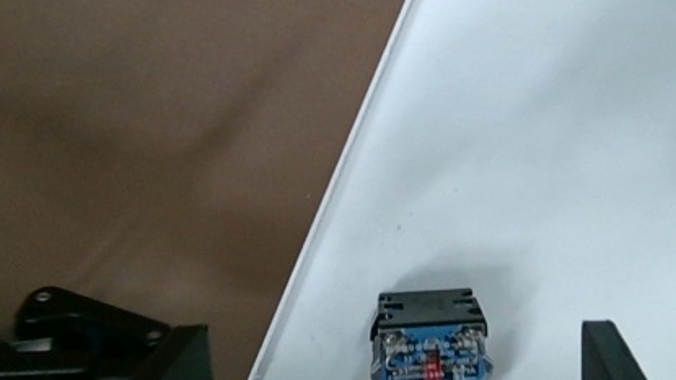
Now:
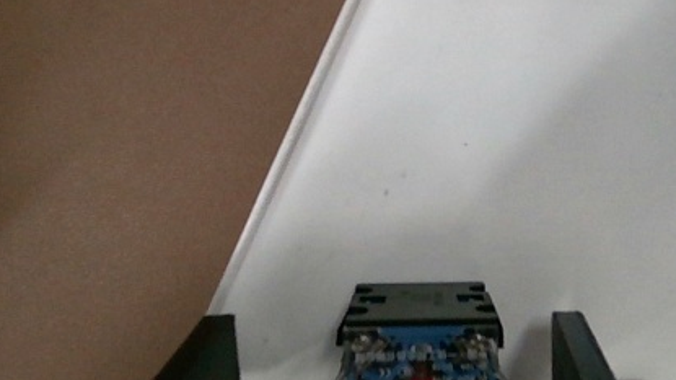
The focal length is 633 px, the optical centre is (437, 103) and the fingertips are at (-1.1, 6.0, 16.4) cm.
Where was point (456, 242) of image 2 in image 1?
[450, 260]
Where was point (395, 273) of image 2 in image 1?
[406, 284]
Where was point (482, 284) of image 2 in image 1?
[470, 290]
